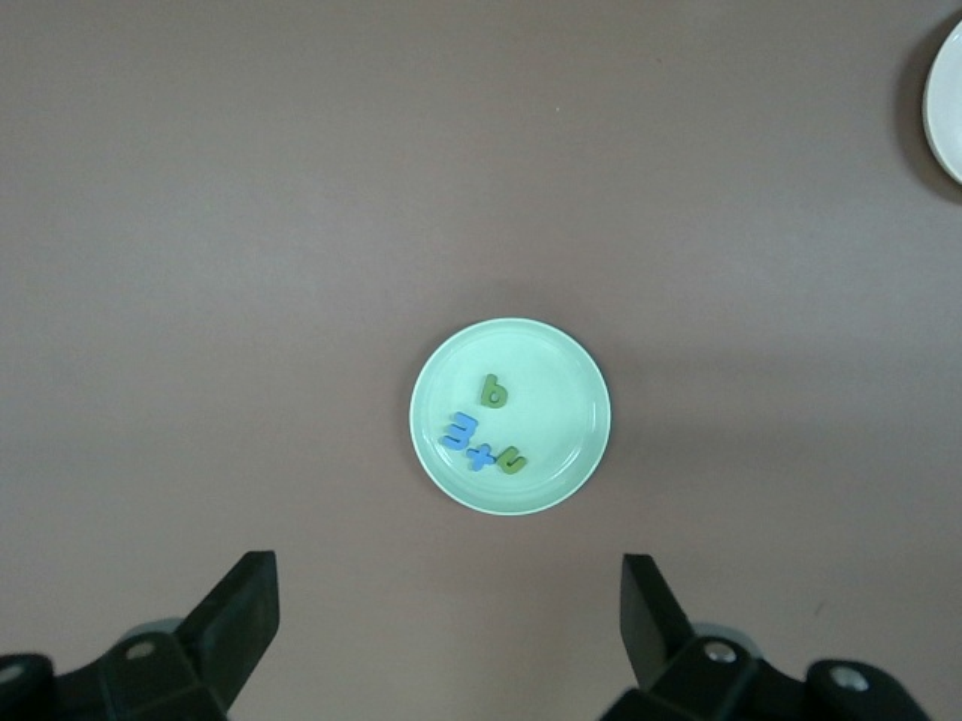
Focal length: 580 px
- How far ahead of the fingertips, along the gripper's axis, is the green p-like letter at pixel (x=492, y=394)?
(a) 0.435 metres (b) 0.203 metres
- (a) 0.435 metres
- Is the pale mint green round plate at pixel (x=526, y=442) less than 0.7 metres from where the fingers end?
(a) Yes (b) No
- (a) Yes
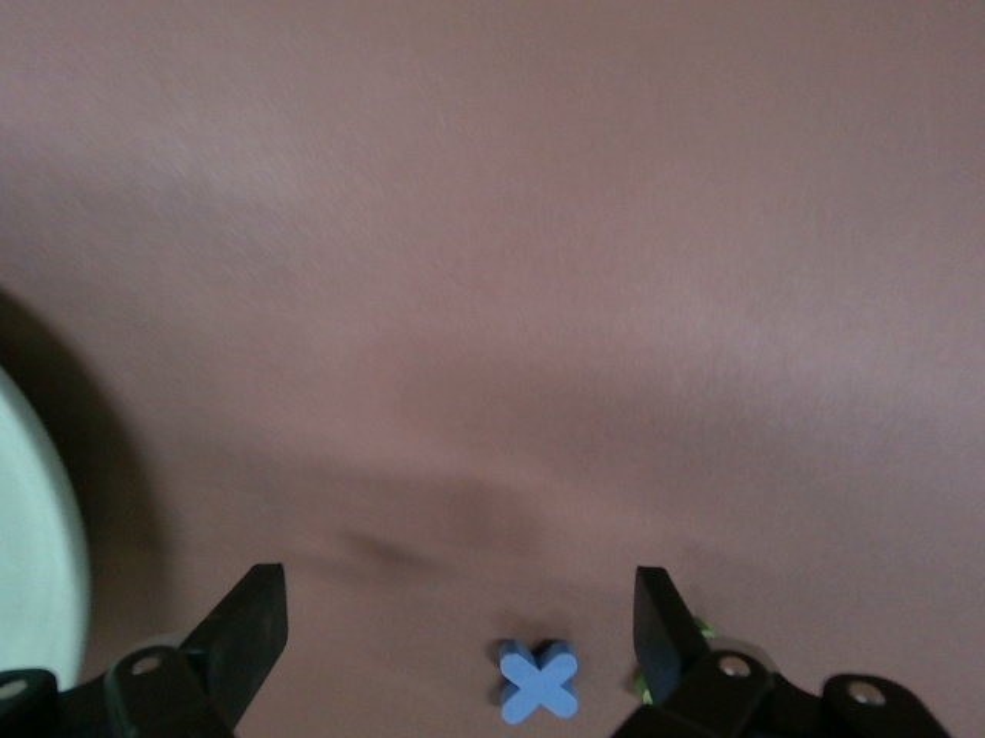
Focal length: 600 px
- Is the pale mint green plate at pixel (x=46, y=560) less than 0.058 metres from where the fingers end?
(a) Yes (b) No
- (b) No
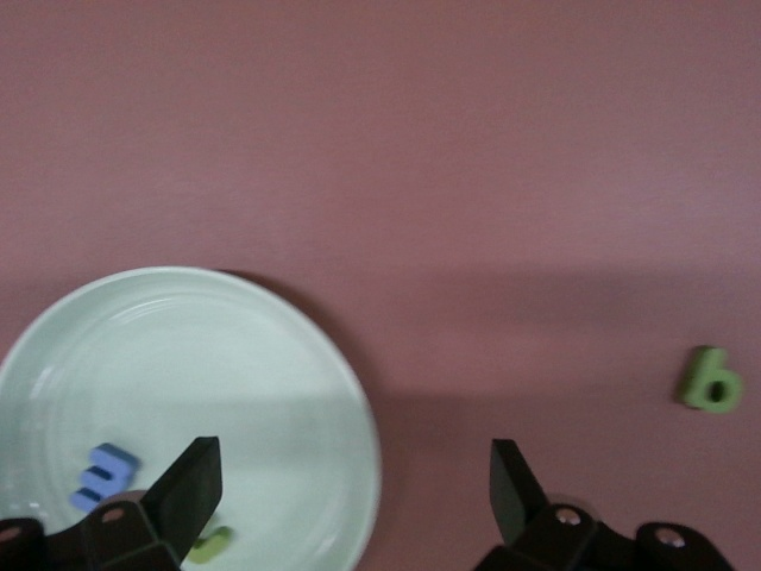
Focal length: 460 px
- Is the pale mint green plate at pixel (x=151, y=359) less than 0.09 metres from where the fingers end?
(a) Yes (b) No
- (b) No
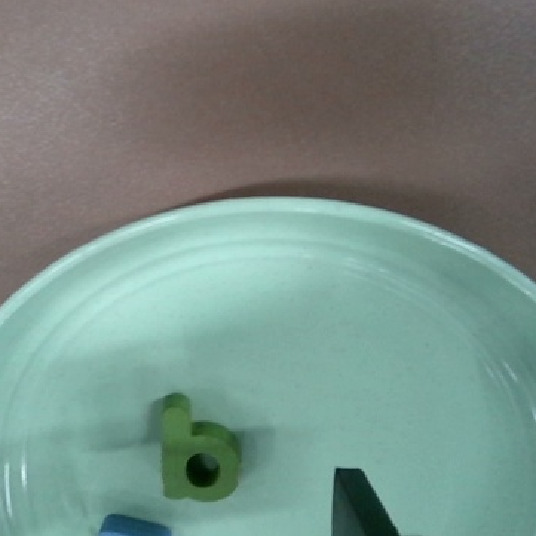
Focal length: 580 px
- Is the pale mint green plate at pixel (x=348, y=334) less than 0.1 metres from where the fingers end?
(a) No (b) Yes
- (b) Yes
